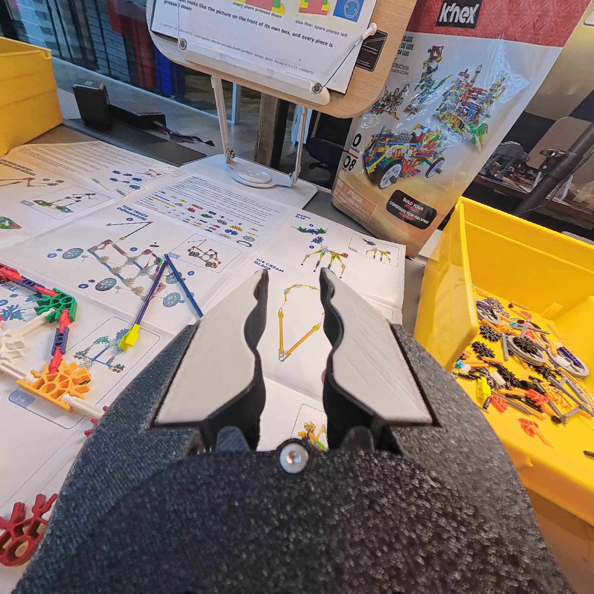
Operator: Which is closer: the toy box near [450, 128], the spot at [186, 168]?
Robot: The toy box near [450, 128]
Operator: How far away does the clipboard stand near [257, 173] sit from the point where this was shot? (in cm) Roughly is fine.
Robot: 48 cm
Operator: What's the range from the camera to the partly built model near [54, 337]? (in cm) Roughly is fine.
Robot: 17 cm
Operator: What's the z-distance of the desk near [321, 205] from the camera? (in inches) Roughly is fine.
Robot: 18 in
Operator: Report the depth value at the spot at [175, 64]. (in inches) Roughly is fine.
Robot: 147 in
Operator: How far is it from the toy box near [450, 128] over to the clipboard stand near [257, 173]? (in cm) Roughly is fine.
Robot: 32 cm
